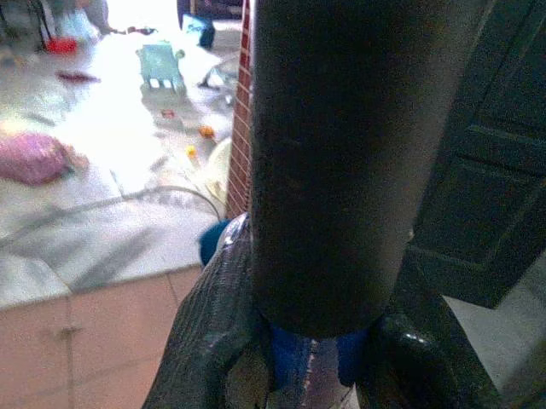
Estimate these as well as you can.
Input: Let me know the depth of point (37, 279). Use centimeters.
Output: 101 cm.
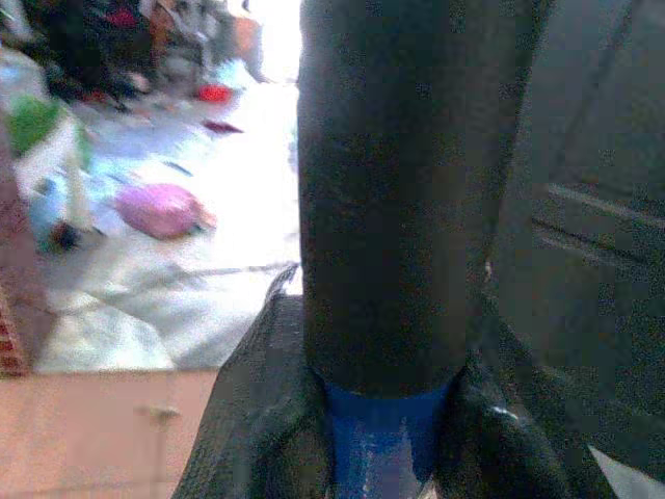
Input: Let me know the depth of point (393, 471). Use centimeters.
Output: 7 cm.
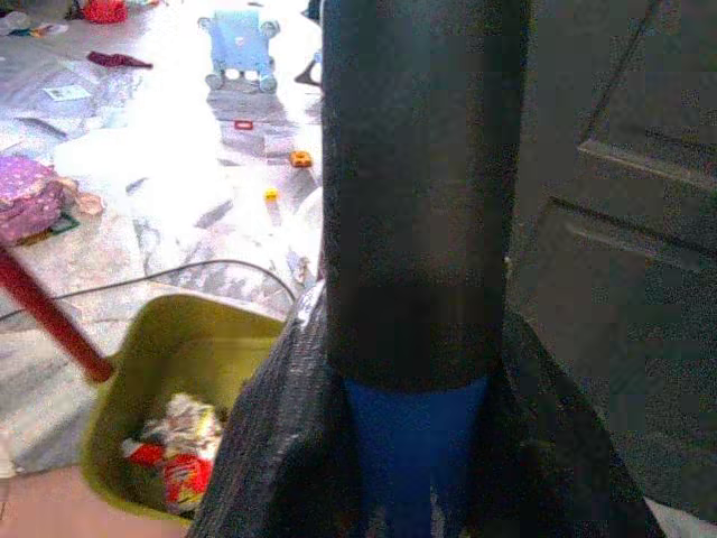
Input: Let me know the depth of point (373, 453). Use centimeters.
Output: 6 cm.
